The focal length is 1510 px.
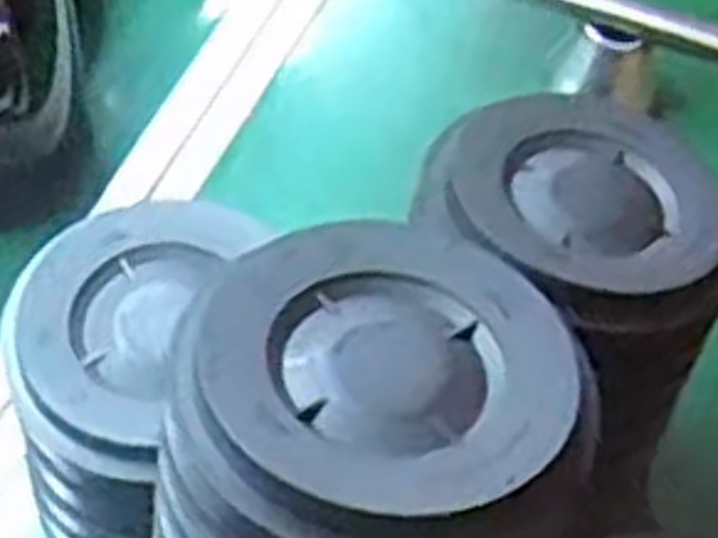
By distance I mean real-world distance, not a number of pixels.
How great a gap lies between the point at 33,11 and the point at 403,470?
1.227 feet

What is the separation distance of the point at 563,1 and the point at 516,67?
0.051m

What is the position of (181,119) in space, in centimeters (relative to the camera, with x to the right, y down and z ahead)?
(-9.5, -8.0, 80.7)

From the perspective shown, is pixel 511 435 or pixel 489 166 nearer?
pixel 511 435

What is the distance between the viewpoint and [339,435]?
0.416 metres

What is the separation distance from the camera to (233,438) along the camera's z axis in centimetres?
40.7

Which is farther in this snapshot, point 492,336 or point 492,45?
point 492,45

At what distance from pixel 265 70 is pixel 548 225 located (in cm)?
30.4

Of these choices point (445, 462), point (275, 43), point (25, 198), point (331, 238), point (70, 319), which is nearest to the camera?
point (445, 462)

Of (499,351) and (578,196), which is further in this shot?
(578,196)

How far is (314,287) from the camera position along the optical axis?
0.453m

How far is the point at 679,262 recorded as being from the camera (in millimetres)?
562

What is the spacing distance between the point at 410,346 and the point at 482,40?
433 mm

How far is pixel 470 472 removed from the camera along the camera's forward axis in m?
0.410

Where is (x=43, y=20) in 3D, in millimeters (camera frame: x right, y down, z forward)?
(-149, -117, 704)

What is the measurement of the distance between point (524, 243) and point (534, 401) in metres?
0.137

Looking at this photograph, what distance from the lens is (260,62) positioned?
0.834 metres

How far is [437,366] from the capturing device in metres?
0.438

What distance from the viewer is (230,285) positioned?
1.455ft

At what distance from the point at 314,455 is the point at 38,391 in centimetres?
18.3

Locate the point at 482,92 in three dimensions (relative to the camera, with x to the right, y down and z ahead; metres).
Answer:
(0.068, -0.098, 0.838)

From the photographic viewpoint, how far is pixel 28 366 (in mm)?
560

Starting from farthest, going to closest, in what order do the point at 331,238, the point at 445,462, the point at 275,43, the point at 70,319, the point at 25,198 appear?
the point at 275,43 → the point at 25,198 → the point at 70,319 → the point at 331,238 → the point at 445,462
